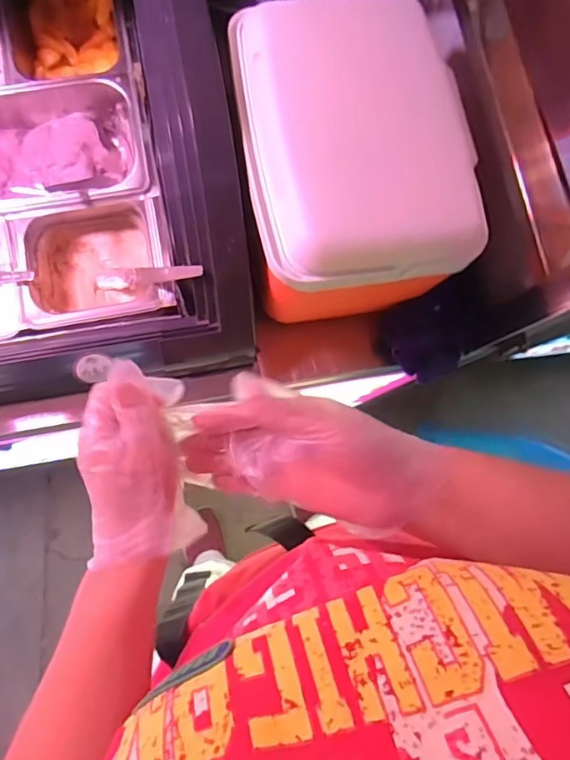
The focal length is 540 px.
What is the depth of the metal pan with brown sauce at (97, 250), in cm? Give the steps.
Edges: (11, 269), (169, 242)
Real size ~ 20.4 cm
Size in the image = sqrt((169 - 11)**2 + (269 - 242)**2) = 160 px
Depth = focal length * real size / size in the image = 540 * 20.4 / 160 = 68.8 cm
